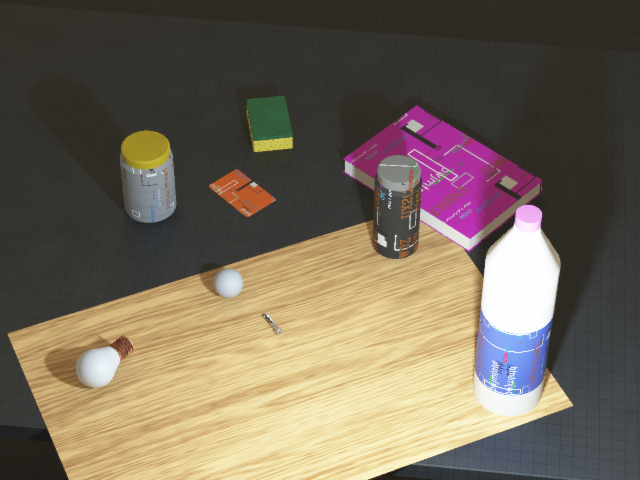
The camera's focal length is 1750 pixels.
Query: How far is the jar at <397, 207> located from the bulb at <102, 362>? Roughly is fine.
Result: 44 cm
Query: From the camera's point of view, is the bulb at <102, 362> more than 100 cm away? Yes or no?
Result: yes
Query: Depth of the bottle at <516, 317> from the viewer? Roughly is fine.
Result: 206 cm
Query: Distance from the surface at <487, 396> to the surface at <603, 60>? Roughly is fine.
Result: 73 cm
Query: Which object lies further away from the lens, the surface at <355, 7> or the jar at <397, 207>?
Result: the surface at <355, 7>
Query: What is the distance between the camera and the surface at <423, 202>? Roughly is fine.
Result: 243 cm
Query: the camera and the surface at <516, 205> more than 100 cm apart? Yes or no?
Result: yes
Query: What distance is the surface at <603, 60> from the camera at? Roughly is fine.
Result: 269 cm
